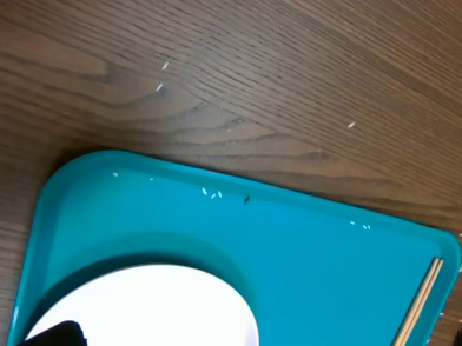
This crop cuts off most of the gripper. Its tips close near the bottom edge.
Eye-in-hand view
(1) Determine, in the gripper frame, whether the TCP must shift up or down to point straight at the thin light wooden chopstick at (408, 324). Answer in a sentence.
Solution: In the gripper's own frame, the vertical direction toward the thin light wooden chopstick at (408, 324) is down.
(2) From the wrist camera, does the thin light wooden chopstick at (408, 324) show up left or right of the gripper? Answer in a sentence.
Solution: Horizontally, the thin light wooden chopstick at (408, 324) is offset from the gripper to the right.
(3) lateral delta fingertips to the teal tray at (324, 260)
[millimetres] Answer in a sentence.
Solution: The left-right offset of the teal tray at (324, 260) with respect to the end effector is 51 mm to the right.
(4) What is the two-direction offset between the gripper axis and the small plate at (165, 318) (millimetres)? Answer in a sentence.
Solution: To line the gripper up with the small plate at (165, 318) in its own frame, it should move 84 mm to the left and 143 mm down.
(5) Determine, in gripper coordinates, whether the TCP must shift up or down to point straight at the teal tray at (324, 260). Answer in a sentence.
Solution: To aim directly at the teal tray at (324, 260), the end effector must shift, in its own frame, down.
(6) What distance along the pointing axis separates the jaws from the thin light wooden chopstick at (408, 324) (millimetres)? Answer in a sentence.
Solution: To be level with the thin light wooden chopstick at (408, 324), the gripper must still advance 261 mm.
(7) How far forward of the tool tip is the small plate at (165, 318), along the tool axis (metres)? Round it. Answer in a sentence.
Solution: Along the gripper's pointing direction, the small plate at (165, 318) lies ahead of the fingertips by 0.16 m.
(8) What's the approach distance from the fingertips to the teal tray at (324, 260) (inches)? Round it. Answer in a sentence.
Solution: The along-axis distance from the fingertips to the teal tray at (324, 260) works out to 9 in.
